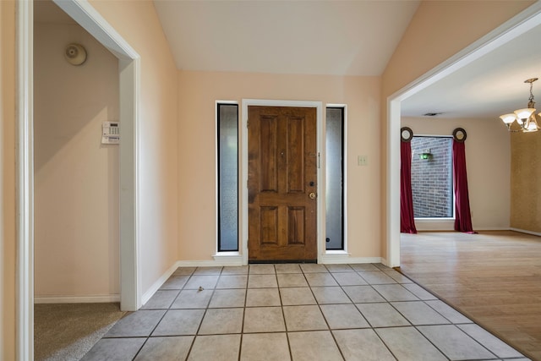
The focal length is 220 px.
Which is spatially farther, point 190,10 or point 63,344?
point 190,10

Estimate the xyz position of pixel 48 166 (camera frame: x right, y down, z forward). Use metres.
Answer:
(-1.88, -0.11, 1.87)

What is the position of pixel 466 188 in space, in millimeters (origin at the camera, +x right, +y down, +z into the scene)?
(4155, 179, 4688)

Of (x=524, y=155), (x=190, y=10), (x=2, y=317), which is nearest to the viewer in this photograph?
(x=2, y=317)

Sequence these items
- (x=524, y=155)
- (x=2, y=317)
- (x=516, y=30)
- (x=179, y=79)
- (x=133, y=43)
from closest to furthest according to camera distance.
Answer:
(x=2, y=317) → (x=516, y=30) → (x=133, y=43) → (x=179, y=79) → (x=524, y=155)

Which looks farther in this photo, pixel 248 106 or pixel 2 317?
pixel 248 106

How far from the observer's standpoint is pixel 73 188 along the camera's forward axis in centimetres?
189

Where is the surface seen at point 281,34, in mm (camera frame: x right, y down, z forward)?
(124, -1587, 2396)

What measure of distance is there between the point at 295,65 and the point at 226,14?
3.01 ft

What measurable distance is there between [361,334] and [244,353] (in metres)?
0.81

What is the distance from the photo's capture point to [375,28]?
93.0 inches

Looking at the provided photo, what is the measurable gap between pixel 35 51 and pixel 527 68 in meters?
5.17

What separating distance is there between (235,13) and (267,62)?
23.7 inches

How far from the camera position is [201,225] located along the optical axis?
2.73m

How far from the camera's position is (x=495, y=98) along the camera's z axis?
3.73m

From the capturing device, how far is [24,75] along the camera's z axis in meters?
0.94

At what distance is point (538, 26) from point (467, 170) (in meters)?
3.62

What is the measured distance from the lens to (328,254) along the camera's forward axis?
9.24ft

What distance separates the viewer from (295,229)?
9.22 ft

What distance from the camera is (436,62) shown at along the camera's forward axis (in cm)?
200

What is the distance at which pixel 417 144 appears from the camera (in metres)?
5.09

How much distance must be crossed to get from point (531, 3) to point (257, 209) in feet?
8.70

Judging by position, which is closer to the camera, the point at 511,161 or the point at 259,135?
the point at 259,135
